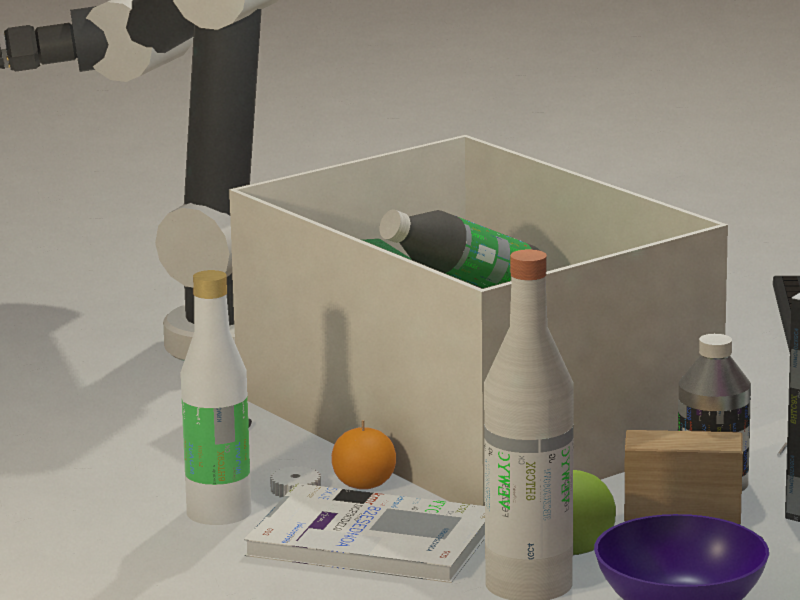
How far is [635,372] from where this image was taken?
273.0cm

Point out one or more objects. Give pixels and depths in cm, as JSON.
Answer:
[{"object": "bottle", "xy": [454, 246], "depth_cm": 283.1}, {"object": "bowl", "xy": [681, 558], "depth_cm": 252.4}]

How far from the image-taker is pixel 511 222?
3017 millimetres

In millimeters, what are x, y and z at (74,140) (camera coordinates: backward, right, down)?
(-3845, -431, -211)

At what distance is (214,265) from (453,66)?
4.045 ft

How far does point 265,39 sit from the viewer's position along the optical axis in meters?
4.337

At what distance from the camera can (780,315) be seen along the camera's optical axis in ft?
10.336

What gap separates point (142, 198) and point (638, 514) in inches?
45.03

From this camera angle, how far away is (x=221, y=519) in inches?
104.42

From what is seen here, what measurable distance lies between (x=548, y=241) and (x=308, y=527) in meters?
0.511

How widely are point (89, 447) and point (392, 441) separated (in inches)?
12.13

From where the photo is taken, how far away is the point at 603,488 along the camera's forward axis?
2562 millimetres

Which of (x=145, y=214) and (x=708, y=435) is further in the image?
(x=145, y=214)

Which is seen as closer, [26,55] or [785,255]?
[26,55]

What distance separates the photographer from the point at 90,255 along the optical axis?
339.2 centimetres

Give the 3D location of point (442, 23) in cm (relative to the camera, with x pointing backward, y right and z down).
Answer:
(-441.3, 6.5, -42.0)

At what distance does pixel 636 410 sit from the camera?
274.4cm
